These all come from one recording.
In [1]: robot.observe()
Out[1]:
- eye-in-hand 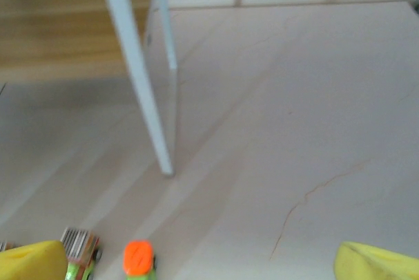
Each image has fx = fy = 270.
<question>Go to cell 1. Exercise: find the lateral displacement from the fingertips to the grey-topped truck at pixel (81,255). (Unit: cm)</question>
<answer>left by 10.7 centimetres</answer>
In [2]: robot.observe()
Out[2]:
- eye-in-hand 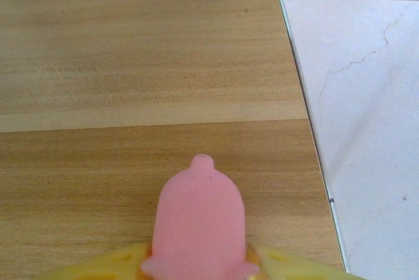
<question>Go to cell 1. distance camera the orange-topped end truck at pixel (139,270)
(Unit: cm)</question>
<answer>approximately 23.6 centimetres</answer>
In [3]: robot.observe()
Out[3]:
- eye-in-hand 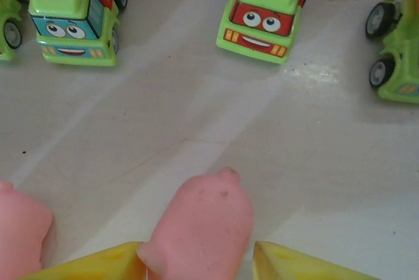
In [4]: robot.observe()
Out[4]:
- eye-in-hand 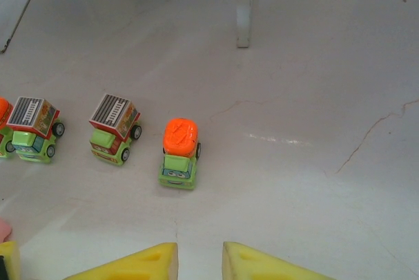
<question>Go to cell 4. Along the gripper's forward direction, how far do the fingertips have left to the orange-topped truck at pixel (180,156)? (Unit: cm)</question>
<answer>approximately 11.4 centimetres</answer>
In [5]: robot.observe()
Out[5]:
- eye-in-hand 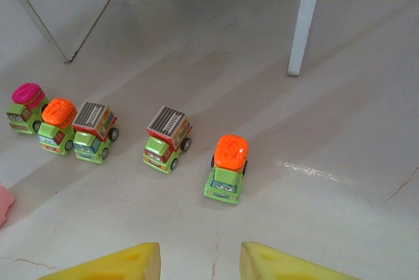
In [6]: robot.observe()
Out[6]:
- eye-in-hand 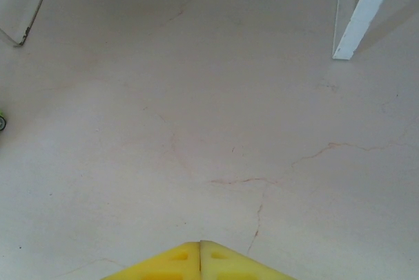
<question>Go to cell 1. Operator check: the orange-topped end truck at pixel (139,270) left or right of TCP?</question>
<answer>left</answer>
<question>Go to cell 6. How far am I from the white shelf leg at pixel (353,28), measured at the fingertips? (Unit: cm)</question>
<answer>approximately 16.1 centimetres</answer>
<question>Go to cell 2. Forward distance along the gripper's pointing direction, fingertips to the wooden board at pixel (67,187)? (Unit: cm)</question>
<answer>approximately 2.5 centimetres</answer>
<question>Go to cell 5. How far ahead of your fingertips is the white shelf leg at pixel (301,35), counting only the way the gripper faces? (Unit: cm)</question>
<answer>approximately 19.5 centimetres</answer>
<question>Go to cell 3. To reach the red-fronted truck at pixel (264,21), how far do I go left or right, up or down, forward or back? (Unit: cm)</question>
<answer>right by 2.2 centimetres; up by 7.3 centimetres; forward by 3.9 centimetres</answer>
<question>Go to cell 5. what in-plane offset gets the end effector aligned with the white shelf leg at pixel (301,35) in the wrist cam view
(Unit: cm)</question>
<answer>right by 9.0 centimetres; up by 6.3 centimetres</answer>
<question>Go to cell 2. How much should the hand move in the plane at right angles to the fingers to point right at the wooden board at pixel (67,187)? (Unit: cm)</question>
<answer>left by 5.5 centimetres; up by 1.2 centimetres</answer>
